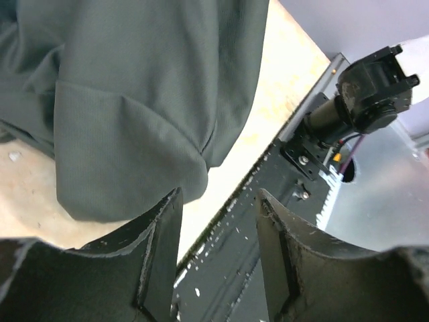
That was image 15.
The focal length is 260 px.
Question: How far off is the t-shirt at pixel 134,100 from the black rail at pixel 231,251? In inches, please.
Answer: about 7.4 inches

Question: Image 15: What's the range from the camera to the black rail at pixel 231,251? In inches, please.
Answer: about 11.0 inches

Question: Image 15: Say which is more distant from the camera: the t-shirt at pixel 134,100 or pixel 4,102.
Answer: pixel 4,102

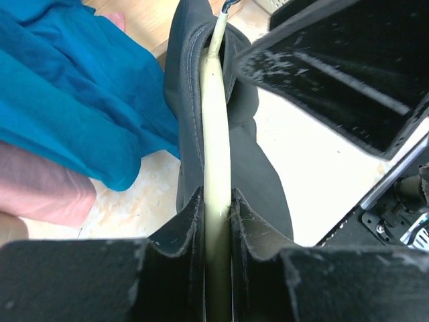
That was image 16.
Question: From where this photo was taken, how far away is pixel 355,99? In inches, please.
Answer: about 4.0 inches

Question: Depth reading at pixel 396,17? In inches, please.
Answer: about 3.1 inches

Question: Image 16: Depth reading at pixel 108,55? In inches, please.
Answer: about 17.5 inches

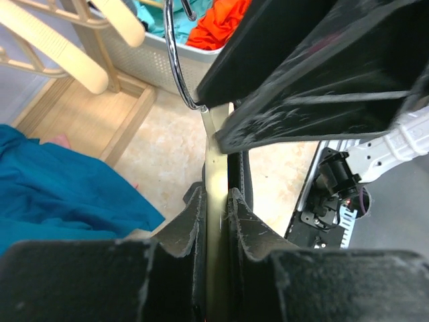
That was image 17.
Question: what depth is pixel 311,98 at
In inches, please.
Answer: about 4.2 inches

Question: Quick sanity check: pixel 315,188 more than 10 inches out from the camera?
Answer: yes

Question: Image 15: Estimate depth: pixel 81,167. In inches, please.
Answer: about 6.8 inches

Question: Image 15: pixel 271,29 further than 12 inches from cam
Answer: yes

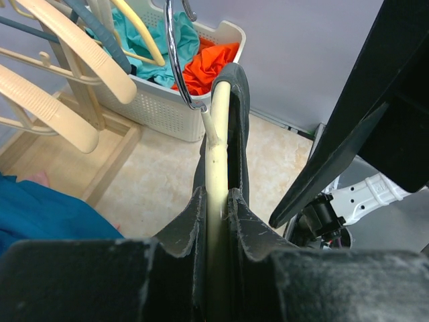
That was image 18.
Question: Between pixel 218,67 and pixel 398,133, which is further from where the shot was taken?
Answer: pixel 218,67

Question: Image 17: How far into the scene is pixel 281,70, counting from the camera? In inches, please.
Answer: about 3.8 inches

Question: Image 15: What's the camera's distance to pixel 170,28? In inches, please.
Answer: about 6.2 inches

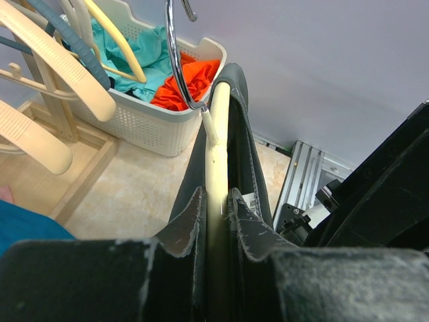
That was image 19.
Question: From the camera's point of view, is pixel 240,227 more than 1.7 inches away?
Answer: yes

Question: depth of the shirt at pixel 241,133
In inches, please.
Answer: about 7.4 inches

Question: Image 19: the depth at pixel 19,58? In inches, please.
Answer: about 25.7 inches

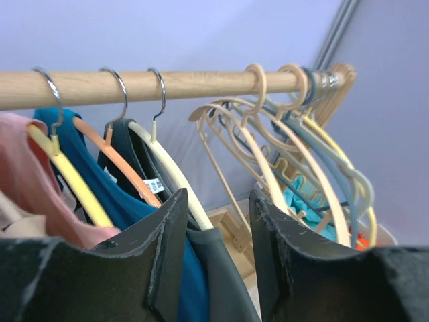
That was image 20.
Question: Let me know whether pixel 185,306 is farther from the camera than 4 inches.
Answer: yes

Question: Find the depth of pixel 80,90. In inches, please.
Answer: about 8.3 inches

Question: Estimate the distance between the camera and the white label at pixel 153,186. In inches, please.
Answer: about 11.9 inches

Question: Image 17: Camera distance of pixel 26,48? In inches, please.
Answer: about 8.3 inches

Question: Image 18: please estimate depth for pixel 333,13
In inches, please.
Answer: about 20.8 inches

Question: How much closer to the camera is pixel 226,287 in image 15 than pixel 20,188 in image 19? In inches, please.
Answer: 12.0 inches

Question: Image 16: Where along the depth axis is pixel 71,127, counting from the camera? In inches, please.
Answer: about 7.7 inches

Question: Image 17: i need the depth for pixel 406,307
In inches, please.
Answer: about 1.1 inches

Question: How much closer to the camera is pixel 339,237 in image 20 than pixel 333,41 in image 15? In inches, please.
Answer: 10.5 inches

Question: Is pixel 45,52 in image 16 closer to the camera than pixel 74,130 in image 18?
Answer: no

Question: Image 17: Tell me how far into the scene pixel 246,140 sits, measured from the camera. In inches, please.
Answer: about 4.6 inches

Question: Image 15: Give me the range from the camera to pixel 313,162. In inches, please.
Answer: about 15.6 inches

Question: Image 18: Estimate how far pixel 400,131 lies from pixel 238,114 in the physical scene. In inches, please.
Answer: about 3.9 inches

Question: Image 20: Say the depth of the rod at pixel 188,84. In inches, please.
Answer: about 10.6 inches

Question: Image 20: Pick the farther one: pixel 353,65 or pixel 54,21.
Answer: pixel 353,65

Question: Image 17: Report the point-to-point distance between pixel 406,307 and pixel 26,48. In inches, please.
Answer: about 10.9 inches

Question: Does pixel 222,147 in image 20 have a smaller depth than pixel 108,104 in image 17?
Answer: no

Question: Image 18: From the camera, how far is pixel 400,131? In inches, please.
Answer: about 5.4 inches

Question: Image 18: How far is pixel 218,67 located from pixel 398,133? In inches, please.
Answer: about 19.9 inches

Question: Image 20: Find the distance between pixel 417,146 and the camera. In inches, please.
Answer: about 25.4 inches

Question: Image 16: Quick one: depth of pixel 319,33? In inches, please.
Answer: about 3.7 inches

